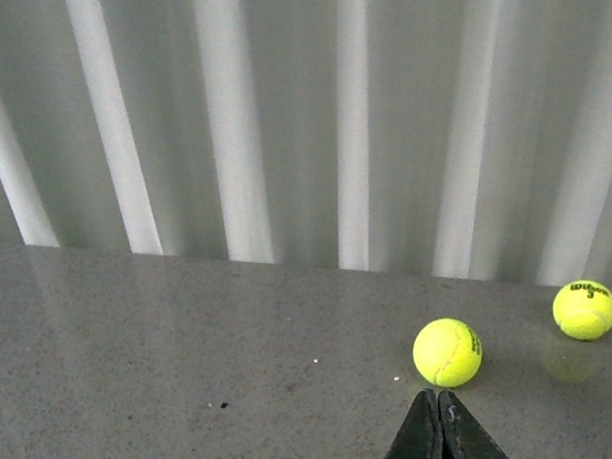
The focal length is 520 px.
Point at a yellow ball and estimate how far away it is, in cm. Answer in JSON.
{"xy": [585, 307], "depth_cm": 57.8}
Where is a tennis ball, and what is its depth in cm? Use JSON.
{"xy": [446, 347], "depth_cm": 49.3}
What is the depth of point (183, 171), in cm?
69.2
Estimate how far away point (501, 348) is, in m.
0.584
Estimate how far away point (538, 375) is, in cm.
54.3
